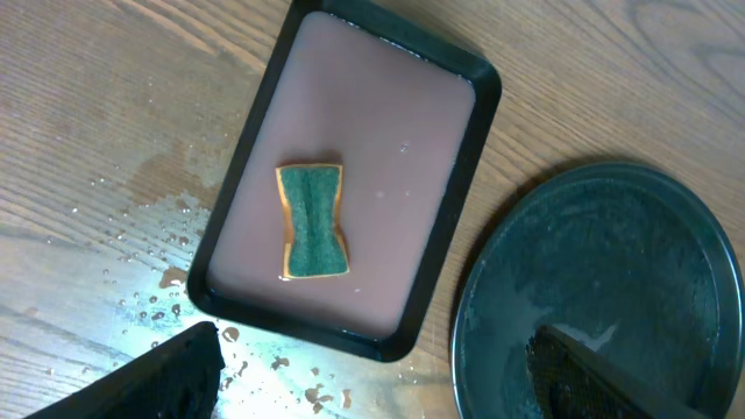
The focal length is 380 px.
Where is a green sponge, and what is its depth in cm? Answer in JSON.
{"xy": [309, 182], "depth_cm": 30.3}
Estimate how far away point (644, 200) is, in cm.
40.6
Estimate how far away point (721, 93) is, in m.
0.44
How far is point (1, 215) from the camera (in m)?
0.28
